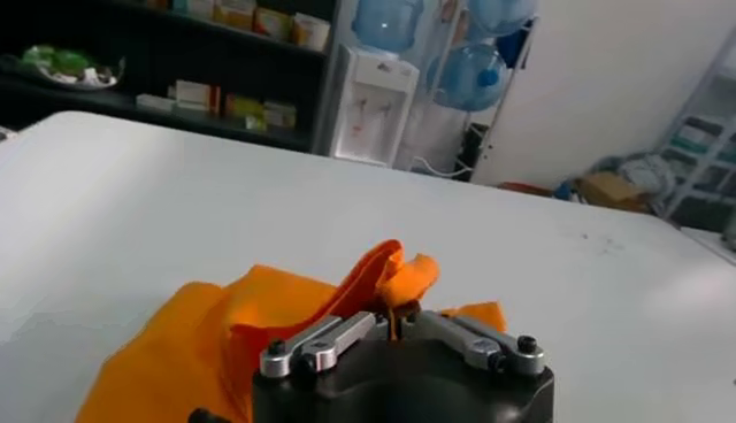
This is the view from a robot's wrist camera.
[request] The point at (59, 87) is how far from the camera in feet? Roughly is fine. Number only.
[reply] 5
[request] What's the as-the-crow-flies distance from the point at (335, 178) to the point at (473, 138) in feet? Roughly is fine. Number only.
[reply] 5
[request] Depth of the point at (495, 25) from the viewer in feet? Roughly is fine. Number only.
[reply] 5
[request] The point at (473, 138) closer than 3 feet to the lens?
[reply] no
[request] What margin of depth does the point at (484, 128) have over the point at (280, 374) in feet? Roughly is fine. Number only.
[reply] 6
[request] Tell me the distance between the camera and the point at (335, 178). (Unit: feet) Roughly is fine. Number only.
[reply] 2
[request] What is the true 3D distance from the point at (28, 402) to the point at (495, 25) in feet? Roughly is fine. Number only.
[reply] 5
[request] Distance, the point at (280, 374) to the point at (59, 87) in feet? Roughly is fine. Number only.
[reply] 6
